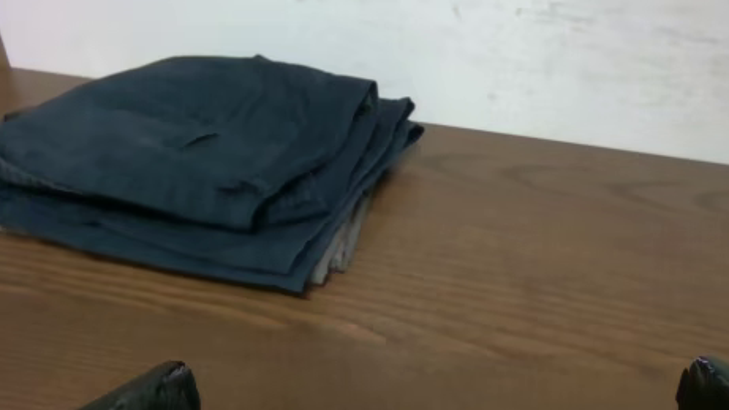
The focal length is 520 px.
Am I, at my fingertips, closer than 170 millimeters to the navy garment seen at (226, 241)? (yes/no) No
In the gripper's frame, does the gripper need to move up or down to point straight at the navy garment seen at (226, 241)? Down
